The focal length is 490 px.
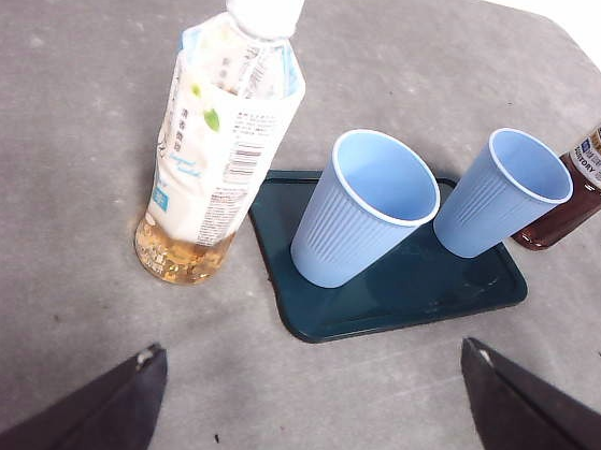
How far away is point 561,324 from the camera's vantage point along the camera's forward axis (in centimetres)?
49.4

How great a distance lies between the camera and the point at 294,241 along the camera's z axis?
1.335 feet

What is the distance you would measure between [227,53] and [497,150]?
30.8 cm

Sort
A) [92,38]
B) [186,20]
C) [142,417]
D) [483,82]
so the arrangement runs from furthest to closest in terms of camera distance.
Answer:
[483,82] → [186,20] → [92,38] → [142,417]

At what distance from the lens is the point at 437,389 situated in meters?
0.39

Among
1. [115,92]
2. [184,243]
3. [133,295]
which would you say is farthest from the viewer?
[115,92]

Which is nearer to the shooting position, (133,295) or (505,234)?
(133,295)

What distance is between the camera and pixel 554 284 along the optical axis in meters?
0.53

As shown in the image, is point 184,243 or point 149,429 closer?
point 149,429

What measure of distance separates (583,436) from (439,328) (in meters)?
0.37

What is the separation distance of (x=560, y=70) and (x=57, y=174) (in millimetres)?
893

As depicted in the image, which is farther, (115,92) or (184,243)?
(115,92)

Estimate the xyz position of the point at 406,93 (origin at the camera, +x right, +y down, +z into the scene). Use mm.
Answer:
(140, -172, 642)

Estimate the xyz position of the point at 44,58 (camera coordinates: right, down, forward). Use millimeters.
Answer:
(-222, -145, 438)

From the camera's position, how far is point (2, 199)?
1.141 ft

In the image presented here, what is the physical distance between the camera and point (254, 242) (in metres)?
0.41

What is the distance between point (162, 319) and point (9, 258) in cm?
10.5

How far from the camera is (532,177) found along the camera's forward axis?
18.20 inches

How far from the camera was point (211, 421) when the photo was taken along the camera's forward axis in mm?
313

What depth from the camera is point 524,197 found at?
40.9cm

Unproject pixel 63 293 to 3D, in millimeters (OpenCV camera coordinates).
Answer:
(-155, 45, 326)

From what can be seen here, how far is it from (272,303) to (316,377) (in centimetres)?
6.6
